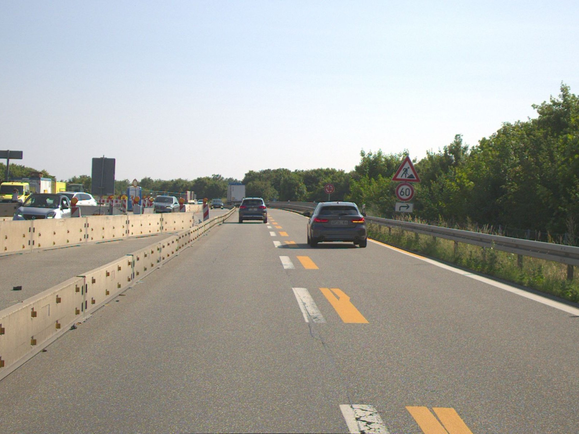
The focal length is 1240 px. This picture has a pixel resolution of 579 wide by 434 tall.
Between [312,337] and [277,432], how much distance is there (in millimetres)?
5437

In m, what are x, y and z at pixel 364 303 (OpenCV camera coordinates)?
(1.07, 1.22, 17.69)

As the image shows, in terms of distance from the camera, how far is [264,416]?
8.50 m

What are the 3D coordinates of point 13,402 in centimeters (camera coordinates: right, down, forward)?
(-199, 133, 895)

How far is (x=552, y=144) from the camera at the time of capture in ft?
141

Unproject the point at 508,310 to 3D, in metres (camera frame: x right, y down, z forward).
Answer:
(2.99, 1.26, 16.96)

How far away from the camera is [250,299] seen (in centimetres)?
1799

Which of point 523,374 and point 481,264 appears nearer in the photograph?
point 523,374

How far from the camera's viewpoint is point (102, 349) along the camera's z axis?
1206 cm

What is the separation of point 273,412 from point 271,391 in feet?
2.64

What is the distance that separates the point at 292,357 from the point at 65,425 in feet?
12.6

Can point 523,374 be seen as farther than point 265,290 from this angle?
No

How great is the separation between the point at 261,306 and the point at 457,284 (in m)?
5.90

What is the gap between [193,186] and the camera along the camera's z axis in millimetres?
56364

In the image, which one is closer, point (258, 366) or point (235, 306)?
point (258, 366)

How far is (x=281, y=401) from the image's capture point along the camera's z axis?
30.1 feet

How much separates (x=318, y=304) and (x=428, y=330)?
11.1 ft

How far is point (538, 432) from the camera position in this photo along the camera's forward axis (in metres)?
8.12

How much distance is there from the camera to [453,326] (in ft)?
48.2

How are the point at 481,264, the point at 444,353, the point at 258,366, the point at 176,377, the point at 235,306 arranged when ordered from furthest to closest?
the point at 481,264 > the point at 235,306 > the point at 444,353 > the point at 258,366 > the point at 176,377

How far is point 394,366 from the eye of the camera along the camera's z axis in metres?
11.1

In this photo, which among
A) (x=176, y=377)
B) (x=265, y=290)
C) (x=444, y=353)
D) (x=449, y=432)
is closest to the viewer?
(x=449, y=432)

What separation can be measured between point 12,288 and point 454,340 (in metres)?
8.90
